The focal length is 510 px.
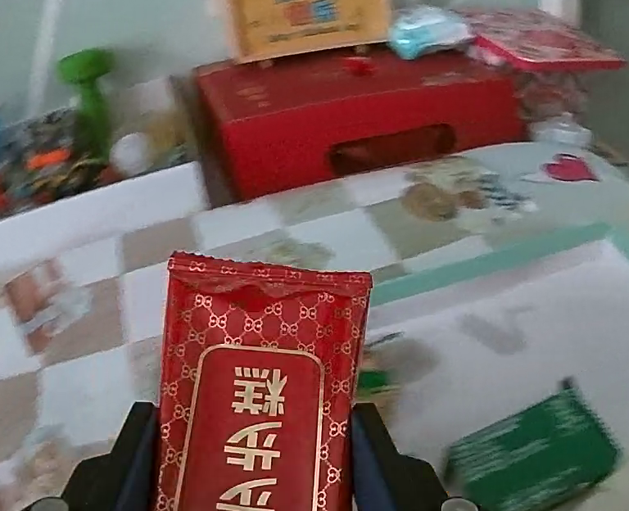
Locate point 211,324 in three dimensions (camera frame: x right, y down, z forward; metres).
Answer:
(-0.027, 0.018, 0.129)

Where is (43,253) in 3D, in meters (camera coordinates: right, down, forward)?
(-0.224, -0.004, 0.377)

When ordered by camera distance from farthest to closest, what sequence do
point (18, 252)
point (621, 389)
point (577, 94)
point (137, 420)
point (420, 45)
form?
point (577, 94)
point (420, 45)
point (18, 252)
point (621, 389)
point (137, 420)

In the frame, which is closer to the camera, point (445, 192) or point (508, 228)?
point (508, 228)

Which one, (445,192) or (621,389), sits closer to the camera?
(621,389)

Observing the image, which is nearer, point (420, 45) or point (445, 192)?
point (445, 192)

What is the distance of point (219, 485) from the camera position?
0.329ft

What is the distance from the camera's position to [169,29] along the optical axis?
60.1 centimetres

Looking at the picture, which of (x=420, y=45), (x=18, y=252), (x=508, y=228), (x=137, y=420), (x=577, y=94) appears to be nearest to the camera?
(x=137, y=420)

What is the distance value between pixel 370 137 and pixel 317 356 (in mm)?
395

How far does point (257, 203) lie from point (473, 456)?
26.7 cm

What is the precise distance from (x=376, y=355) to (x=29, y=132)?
51.2 cm

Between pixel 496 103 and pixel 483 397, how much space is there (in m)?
0.39

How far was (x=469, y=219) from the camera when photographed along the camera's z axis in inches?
14.00

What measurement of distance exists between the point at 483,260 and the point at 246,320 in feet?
0.62

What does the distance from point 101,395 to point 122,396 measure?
0.56 inches

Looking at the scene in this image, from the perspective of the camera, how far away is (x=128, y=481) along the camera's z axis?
0.08m

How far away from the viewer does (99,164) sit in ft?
1.76

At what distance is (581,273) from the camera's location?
0.29 meters

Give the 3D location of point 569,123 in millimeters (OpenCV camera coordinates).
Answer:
(336, -173, 584)

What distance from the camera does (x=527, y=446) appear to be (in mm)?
183

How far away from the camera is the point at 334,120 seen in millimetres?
474

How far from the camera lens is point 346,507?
103mm
